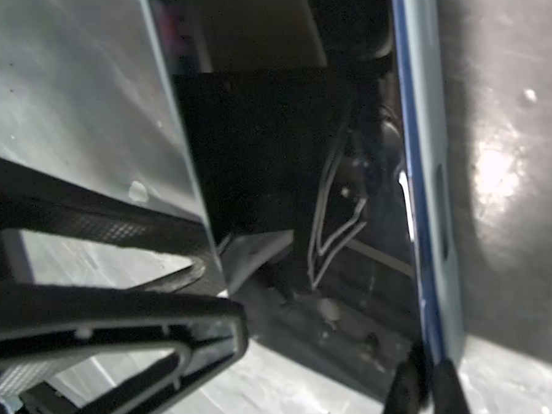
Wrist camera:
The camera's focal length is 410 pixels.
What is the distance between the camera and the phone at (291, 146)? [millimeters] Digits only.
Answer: 105
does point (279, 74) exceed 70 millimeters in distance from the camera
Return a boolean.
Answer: True
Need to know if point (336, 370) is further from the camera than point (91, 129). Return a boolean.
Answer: False
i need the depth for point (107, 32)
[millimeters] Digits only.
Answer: 144
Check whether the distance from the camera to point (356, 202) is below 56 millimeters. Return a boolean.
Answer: False
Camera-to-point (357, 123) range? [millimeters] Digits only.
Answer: 90
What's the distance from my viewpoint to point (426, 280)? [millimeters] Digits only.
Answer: 82
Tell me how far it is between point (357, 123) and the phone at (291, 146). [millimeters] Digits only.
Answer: 20
